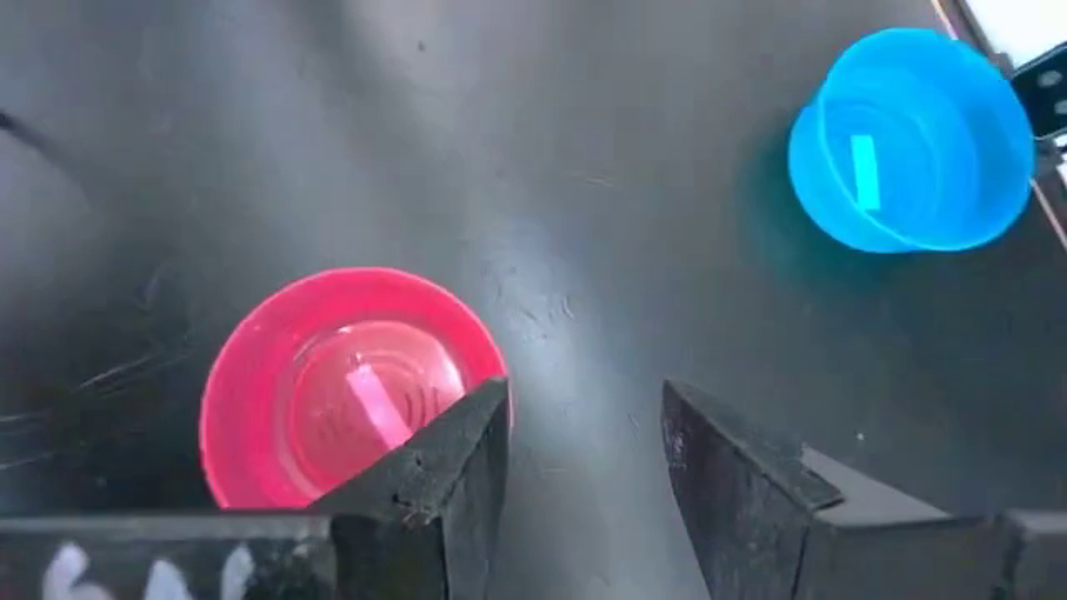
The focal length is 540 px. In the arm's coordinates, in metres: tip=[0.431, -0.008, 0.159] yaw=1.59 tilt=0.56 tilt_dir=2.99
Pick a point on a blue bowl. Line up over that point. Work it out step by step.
Blue bowl: at (912, 135)
Where the gripper would land: (527, 409)
Offset right in the picture ≈ 0.226 m
Offset up in the picture ≈ 0.157 m
Picture right, in the arm's axes = (cos(yaw), sin(yaw)) = (cos(1.59), sin(1.59)) = (-0.019, 1.000)
Picture up, in the arm's axes = (-sin(yaw), cos(yaw)) = (-1.000, -0.019)
Move = offset right × picture right + offset up × picture up = 0.226 × (-0.019, 1.000) + 0.157 × (-1.000, -0.019) = (-0.161, 0.223) m
Goal = tip + move = (0.431, -0.008) + (-0.161, 0.223) = (0.270, 0.215) m
Distance to move = √((-0.161)² + 0.223²) = 0.275 m
Lined up already (within 0.02 m)? 0.275 ≥ 0.02, so no
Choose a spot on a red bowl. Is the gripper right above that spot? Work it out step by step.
Red bowl: at (357, 352)
Where the gripper would land: (527, 409)
Offset right in the picture ≈ -0.080 m
Offset up in the picture ≈ 0.026 m
Picture right, in the arm's axes = (cos(yaw), sin(yaw)) = (cos(1.59), sin(1.59)) = (-0.019, 1.000)
Picture up, in the arm's axes = (-sin(yaw), cos(yaw)) = (-1.000, -0.019)
Move = offset right × picture right + offset up × picture up = -0.080 × (-0.019, 1.000) + 0.026 × (-1.000, -0.019) = (-0.024, -0.080) m
Goal = tip + move = (0.431, -0.008) + (-0.024, -0.080) = (0.407, -0.088) m
Distance to move = √((-0.024)² + (-0.080)²) = 0.084 m
Lined up (within 0.02 m)? 0.084 ≥ 0.02, so no
